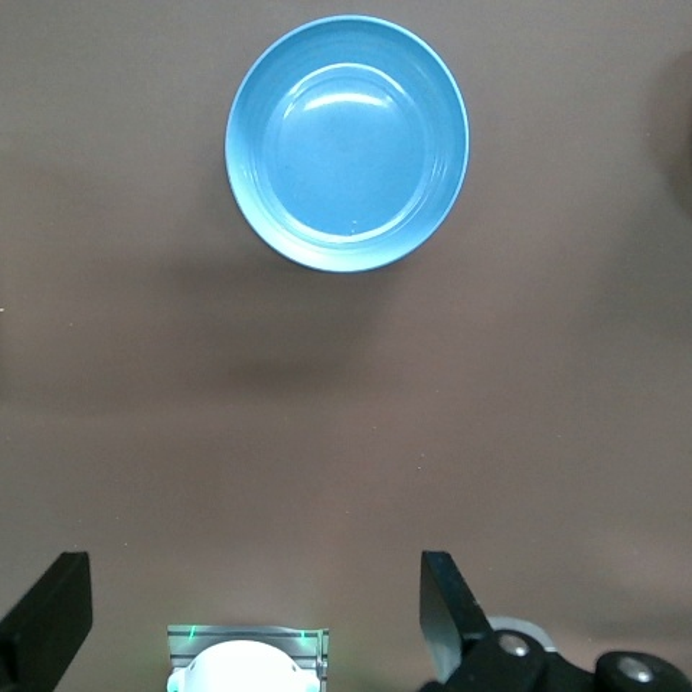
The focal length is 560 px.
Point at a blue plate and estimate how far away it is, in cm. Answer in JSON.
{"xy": [348, 137], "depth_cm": 46.9}
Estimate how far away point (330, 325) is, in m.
0.534
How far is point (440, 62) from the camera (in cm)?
42.7
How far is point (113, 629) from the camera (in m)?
0.674
